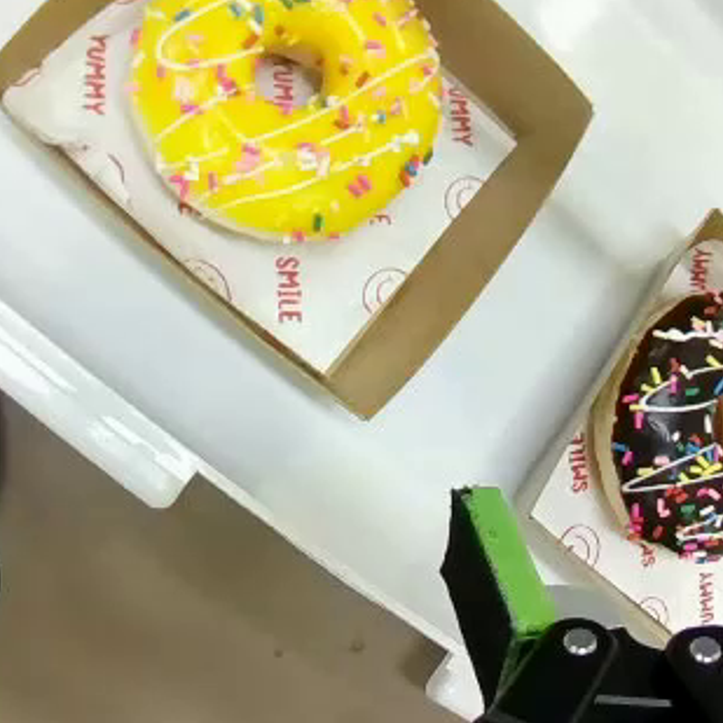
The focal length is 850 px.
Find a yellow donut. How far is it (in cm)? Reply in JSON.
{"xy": [270, 169], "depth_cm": 22.8}
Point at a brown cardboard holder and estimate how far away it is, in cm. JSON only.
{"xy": [490, 52], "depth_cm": 26.6}
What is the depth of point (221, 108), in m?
0.228
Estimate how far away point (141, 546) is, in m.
0.242
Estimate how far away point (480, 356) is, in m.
0.271
